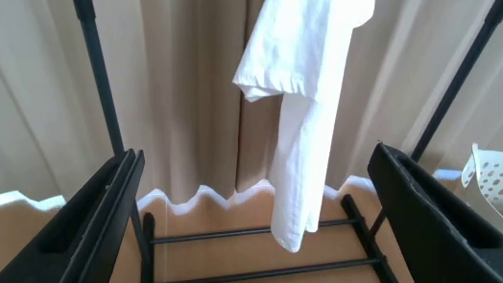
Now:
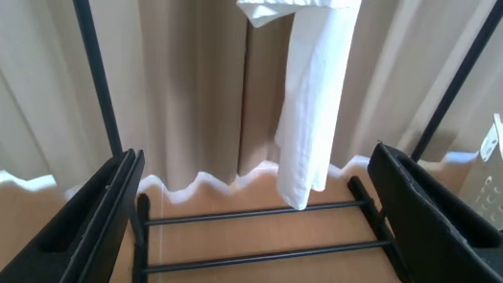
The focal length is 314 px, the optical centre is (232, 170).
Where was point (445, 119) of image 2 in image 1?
[434, 139]
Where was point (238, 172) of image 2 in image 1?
[236, 188]
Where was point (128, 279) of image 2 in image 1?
out of view
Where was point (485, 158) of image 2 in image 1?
[465, 184]
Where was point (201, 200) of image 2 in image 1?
[202, 218]
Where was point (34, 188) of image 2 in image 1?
[45, 207]
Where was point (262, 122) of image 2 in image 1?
[260, 146]
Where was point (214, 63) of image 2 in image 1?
[215, 97]
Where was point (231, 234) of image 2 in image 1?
[231, 252]
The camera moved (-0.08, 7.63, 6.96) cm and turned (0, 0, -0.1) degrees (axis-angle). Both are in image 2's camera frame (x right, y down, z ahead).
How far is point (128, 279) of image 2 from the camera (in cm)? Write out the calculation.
Same point in image 1: out of view, so can't triangulate
Depth ≈ 85.7 cm
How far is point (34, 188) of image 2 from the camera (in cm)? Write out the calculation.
Same point in image 1: (45, 207)
Lens distortion: small
Corrected for the turn = (45, 207) rotated by (0, 0, 0.1) degrees = (45, 207)
Parallax in y = 207 − 188 = 19 px
Pixels from centre = 207 − 170 = 37 px
Depth = (focal length × move down − pixels from centre × move ahead) / parallax = (314 × 7.63 − 37 × 6.96) / 19 = (2395.82 − 257.52) / 19 = 2138.3 / 19 = 112.5 cm
